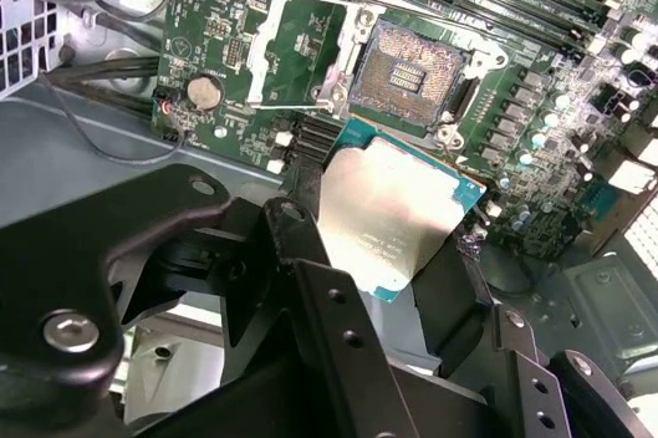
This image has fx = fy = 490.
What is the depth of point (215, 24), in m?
0.282
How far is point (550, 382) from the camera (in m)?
0.093
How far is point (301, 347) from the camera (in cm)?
7.9
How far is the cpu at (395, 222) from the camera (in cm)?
14.4
